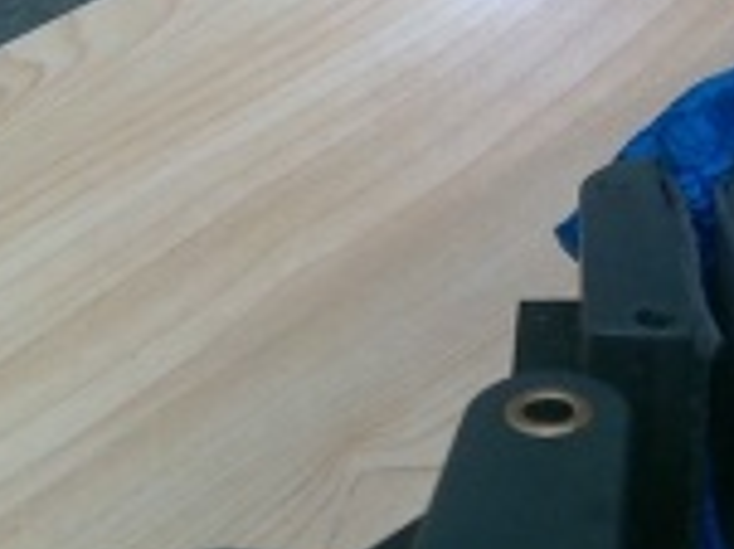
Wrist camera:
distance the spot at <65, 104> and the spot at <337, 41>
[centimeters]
~7.5 cm.

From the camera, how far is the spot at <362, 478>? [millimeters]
~229 mm.

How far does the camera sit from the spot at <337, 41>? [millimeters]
~301 mm.

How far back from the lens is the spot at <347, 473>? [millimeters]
~230 mm.

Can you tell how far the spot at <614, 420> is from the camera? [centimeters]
~6.9 cm.

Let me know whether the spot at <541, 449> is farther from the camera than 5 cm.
Yes.

